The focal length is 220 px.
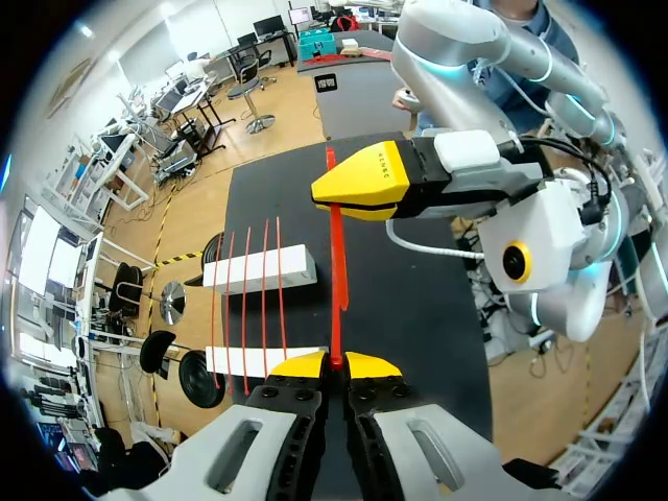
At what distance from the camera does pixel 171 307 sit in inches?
56.59

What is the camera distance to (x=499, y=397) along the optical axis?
93.1cm

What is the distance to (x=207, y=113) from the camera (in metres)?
2.562

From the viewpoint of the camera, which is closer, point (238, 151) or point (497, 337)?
point (497, 337)

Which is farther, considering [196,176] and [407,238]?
[196,176]

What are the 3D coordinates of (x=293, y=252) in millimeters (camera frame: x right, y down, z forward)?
(-100, -14, 483)

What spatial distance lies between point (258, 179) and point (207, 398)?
1.067m

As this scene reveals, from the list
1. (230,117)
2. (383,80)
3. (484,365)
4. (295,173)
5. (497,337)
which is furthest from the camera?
(230,117)

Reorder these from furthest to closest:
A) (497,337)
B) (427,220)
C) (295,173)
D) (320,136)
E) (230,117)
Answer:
1. (230,117)
2. (320,136)
3. (497,337)
4. (295,173)
5. (427,220)

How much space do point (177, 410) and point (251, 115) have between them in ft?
10.923

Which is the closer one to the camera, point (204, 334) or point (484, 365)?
point (484, 365)

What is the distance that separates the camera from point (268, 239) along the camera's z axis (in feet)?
2.074

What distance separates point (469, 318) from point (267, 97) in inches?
133.36

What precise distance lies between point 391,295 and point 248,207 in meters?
0.532

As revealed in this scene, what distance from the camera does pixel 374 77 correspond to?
121.6cm

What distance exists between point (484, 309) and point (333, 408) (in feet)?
3.584

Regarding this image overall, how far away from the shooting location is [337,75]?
3.916 feet

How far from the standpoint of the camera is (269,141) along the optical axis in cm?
196.6

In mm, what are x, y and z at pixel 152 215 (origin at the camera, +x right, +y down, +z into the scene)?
(-2218, -512, 1903)

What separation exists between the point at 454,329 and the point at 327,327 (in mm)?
321

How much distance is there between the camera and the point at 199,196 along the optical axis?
184.0 centimetres

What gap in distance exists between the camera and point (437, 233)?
0.575m

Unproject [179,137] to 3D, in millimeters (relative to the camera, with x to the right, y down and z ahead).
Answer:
(-1950, -1479, 1859)
